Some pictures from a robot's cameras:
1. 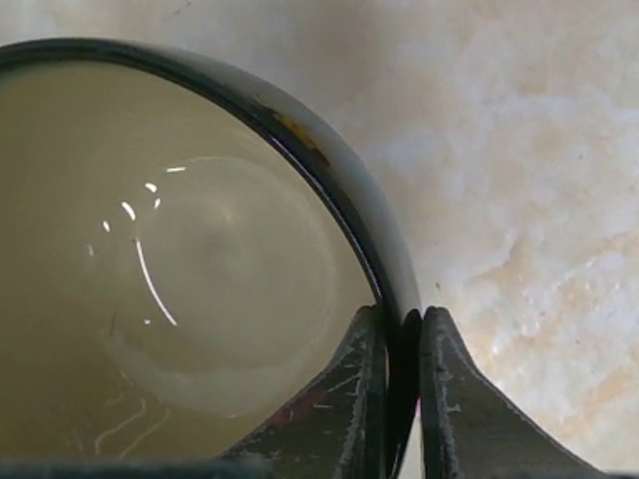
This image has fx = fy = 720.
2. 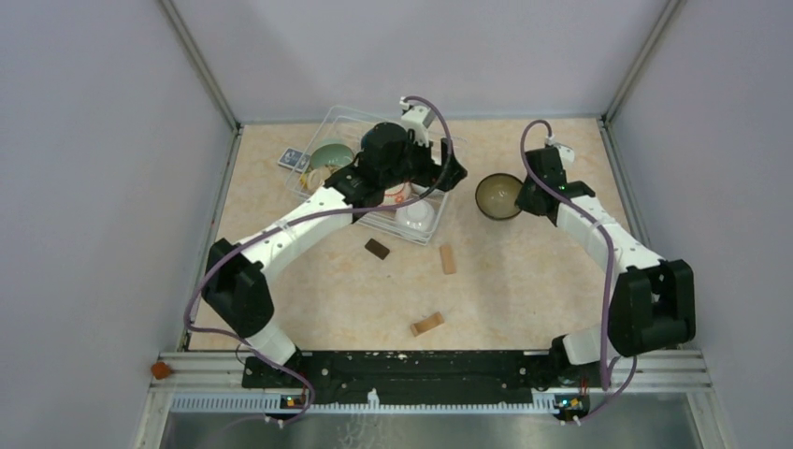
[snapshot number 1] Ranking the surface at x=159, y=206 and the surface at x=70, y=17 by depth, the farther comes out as the surface at x=70, y=17.
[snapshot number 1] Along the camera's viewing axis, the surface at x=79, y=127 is 175 millimetres out.
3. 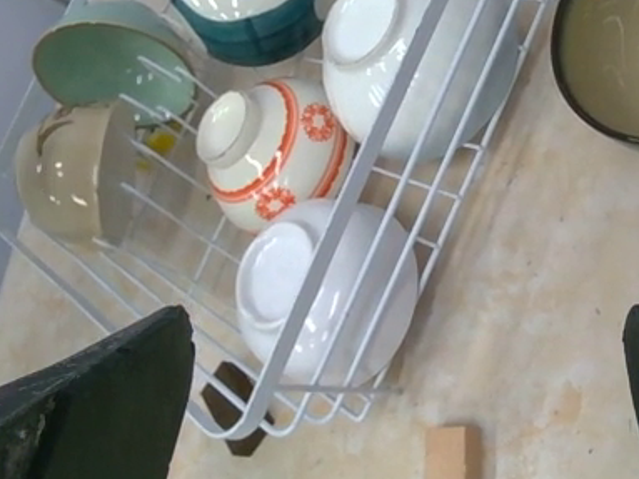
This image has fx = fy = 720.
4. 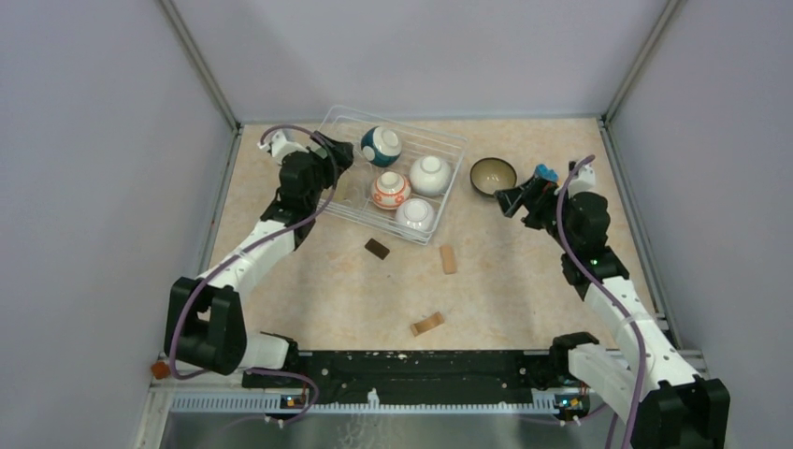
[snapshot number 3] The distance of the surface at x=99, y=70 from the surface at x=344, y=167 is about 232 millimetres.
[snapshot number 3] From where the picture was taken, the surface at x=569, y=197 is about 363 millimetres away.
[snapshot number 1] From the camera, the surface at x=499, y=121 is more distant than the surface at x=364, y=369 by 137 millimetres.
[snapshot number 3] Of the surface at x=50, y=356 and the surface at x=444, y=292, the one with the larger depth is the surface at x=50, y=356.
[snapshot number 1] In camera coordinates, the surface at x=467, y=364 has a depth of 107 millimetres.
